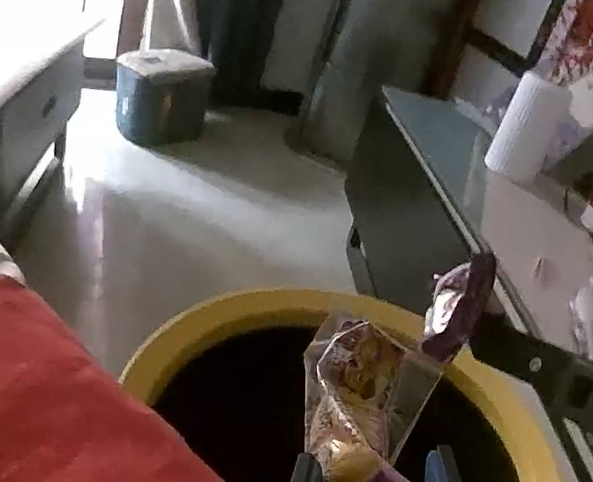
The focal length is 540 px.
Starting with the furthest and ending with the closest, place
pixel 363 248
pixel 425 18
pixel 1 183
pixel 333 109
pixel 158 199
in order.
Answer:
pixel 333 109, pixel 425 18, pixel 158 199, pixel 363 248, pixel 1 183

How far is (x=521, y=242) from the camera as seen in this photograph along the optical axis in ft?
2.385

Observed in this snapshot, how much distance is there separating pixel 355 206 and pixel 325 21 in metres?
0.849

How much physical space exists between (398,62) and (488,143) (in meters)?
0.725

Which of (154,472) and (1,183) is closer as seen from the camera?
(154,472)

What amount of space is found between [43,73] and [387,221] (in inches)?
31.17

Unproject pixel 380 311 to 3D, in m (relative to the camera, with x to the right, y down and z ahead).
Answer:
(0.060, 0.050, 0.385)

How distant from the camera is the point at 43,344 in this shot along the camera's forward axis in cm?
21.5

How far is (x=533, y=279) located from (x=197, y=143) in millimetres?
1328

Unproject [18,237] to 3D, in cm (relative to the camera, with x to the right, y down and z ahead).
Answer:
(-63.7, -3.4, 113.4)

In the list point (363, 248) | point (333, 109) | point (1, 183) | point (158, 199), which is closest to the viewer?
point (1, 183)

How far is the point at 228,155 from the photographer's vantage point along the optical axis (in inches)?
67.86

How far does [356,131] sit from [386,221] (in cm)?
77.5

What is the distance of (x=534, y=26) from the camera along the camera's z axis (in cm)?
133.2

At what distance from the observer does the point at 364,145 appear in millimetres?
1258

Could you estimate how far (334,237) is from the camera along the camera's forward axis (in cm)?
144.9

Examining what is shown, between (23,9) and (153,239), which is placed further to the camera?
(23,9)

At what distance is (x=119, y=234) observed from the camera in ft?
4.183

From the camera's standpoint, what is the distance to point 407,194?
97.4cm

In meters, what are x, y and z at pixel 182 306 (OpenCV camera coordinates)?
(-0.239, 0.131, 1.115)

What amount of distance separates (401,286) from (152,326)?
19.44 inches

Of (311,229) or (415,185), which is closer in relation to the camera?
(415,185)

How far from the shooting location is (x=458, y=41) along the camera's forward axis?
168.6 centimetres
